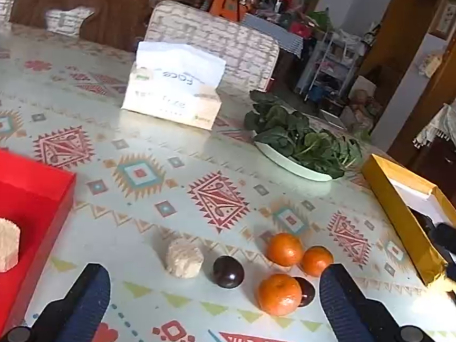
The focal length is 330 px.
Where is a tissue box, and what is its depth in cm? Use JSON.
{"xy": [171, 87], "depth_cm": 43.2}
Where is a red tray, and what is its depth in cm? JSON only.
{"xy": [42, 169], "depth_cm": 24.4}
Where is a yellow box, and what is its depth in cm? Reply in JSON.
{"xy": [406, 225], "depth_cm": 43.7}
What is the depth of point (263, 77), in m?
0.973
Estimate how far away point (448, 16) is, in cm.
214.5
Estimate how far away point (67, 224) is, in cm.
25.1
